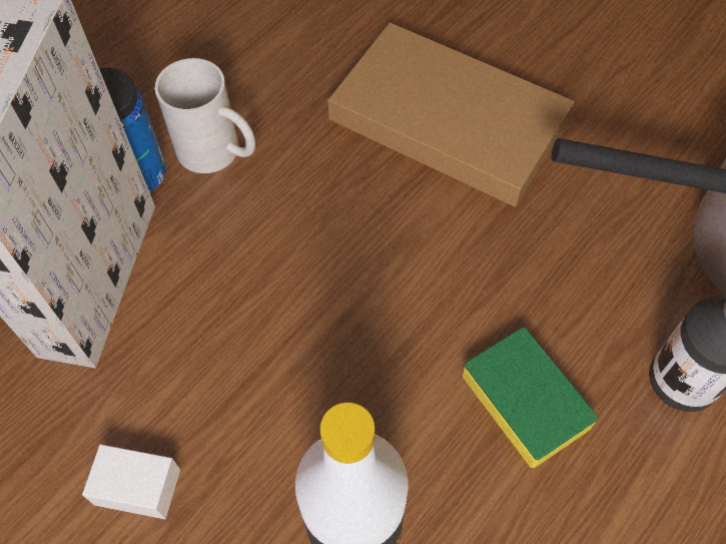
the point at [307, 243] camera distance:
87.0 cm
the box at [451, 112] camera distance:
90.9 cm
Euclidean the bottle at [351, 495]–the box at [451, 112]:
51.3 cm
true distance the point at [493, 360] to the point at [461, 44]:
42.4 cm
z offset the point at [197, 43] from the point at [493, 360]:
23.6 cm
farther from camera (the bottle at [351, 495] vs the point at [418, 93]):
The point at [418, 93]
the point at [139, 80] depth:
98.0 cm
